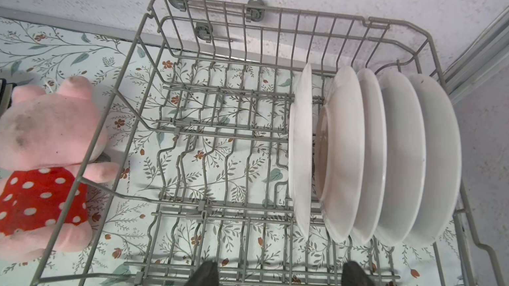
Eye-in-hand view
> Should the dish rack at (x=237, y=40) go down or up in the frame in order to reach the pink plush toy at (x=43, y=132)?
down
> To align with the stationary gripper, must the dish rack at (x=237, y=40) move right?
Yes
> To put the dish rack at (x=237, y=40) where the pink plush toy at (x=43, y=132) is, should it go right or left in the photo?
left
> The pink plush toy at (x=43, y=132) is the goal; which way does the dish rack at (x=237, y=40) move relative to the camera: farther or closer?
closer
